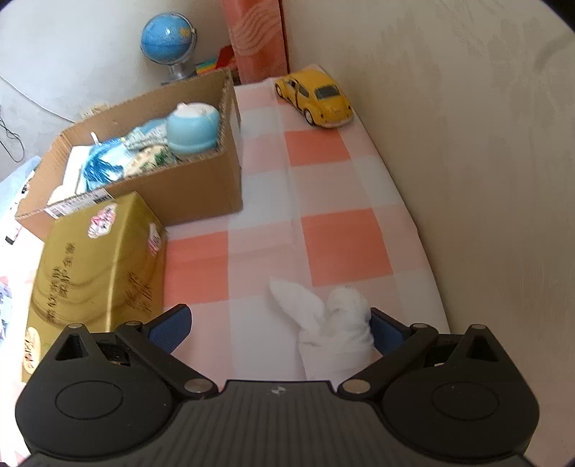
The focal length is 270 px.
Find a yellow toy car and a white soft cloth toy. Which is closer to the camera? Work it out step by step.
Yellow toy car: pixel (310, 89), depth ≈ 23.6 cm
White soft cloth toy: pixel (334, 339), depth ≈ 11.2 cm
Compare the depths: 11.2 < 23.6
Answer: white soft cloth toy
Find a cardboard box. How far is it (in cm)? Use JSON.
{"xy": [202, 187], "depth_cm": 17.6}
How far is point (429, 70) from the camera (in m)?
0.115
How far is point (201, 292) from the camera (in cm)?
17.9
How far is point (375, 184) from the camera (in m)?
0.207
